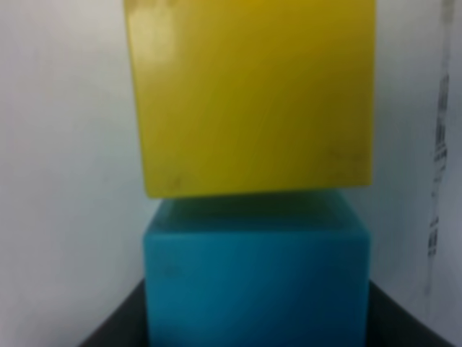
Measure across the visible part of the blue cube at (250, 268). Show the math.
Actual size ≈ 4.2 cm
Edges: (145, 268), (368, 268)
Size in pixels = 368 - 145 = 223 px
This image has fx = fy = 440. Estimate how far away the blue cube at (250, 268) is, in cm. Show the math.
Distance = focal length × actual size / size in pixels = 440 × 4.2 / 223 = 8.3 cm
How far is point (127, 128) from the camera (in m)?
0.110
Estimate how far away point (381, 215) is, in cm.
11.6
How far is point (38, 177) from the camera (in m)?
0.111
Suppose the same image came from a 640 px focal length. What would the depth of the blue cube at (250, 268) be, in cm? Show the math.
Distance = focal length × actual size / size in pixels = 640 × 4.2 / 223 = 12.1 cm
